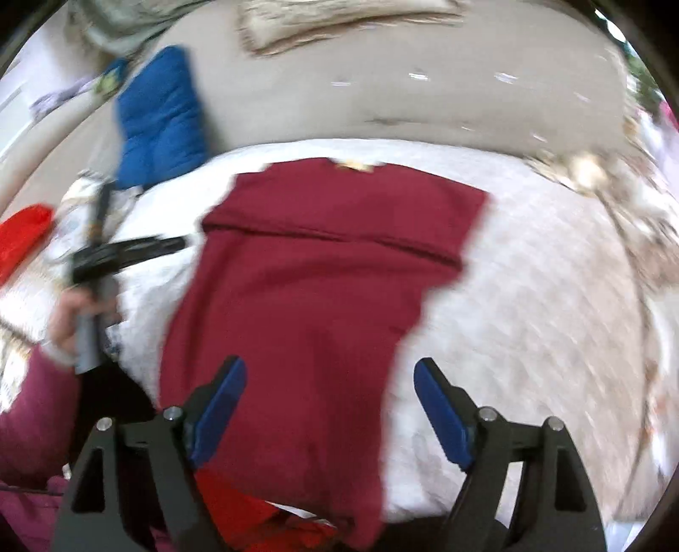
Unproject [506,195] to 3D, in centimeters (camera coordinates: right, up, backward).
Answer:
(25.6, 13.9, -29.6)

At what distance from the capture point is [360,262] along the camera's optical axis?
0.28m

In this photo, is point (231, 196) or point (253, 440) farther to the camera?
point (231, 196)

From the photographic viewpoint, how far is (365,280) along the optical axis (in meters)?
0.26

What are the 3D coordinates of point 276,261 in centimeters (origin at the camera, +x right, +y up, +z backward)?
(-6.3, 3.5, -30.6)

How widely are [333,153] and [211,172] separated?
333 mm

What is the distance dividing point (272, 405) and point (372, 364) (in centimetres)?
9.7

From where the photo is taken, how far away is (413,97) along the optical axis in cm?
37.5

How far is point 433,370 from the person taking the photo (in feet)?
0.32

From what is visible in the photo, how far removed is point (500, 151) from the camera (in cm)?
38.9

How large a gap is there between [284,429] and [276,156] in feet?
1.74

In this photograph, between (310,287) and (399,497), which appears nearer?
(399,497)

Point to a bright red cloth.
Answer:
(21, 246)

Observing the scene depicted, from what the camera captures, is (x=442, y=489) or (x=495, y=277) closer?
(x=442, y=489)

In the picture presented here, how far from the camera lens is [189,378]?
0.25 m

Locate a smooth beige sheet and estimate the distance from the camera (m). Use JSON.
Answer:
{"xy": [382, 101], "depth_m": 0.410}

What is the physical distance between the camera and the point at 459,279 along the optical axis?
24.1 centimetres

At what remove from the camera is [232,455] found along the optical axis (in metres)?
0.20

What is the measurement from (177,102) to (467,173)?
2.538 feet
